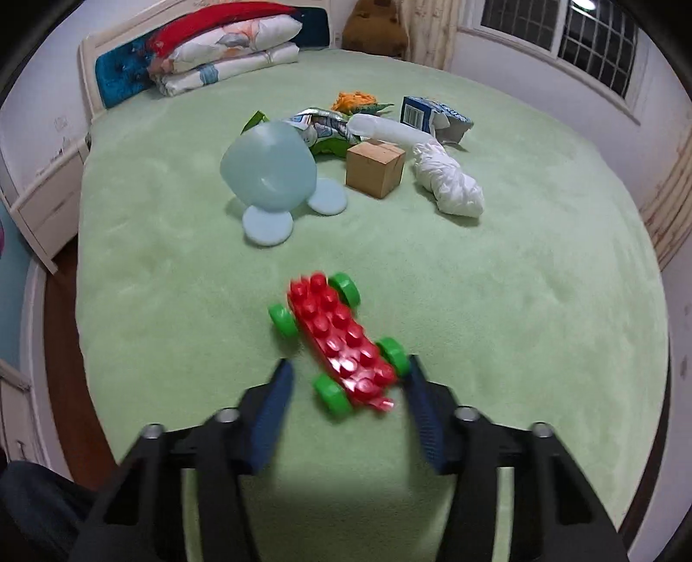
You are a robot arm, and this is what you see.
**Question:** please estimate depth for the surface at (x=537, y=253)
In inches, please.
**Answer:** 6.5

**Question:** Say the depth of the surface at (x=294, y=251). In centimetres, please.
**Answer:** 14.9

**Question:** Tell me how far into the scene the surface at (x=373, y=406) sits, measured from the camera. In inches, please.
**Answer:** 3.9

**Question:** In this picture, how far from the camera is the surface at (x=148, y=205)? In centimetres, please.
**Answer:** 17.9

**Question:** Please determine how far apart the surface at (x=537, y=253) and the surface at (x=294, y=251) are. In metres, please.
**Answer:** 0.178

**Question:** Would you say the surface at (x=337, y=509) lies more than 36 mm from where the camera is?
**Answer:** Yep.

